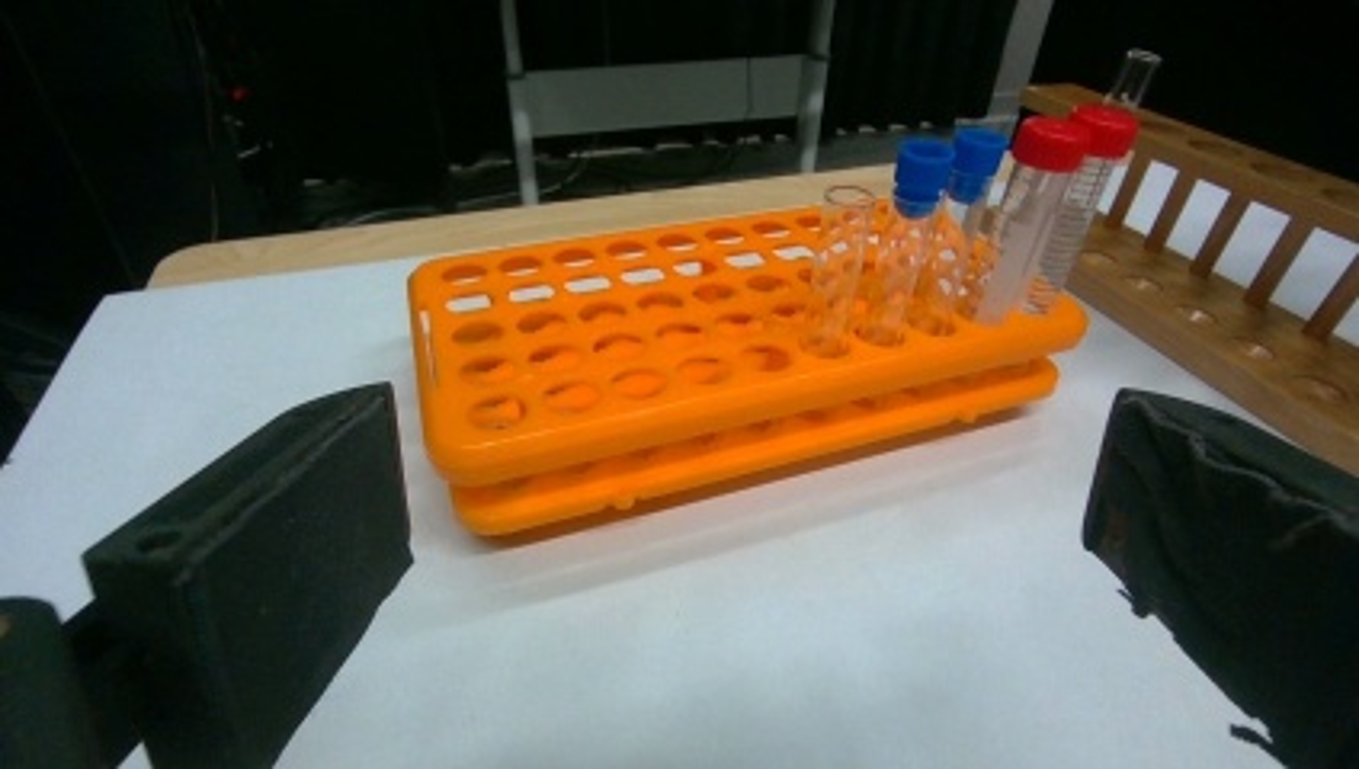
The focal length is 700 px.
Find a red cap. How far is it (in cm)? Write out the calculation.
Position in the image: (1049, 148)
Opposite edges: (1016, 135), (1084, 152)
Span in pixels = sqrt((1084 - 1016)**2 + (152 - 135)**2) = 70 px
Actual span ~ 2.0 cm
Distance from the camera = focal length * actual span / span in pixels = 700 * 2.0 / 70 = 20.0 cm
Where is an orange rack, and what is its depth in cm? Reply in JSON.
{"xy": [626, 386], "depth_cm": 22.7}
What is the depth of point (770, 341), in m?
0.246
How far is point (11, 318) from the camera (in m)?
1.085
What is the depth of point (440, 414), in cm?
21.1
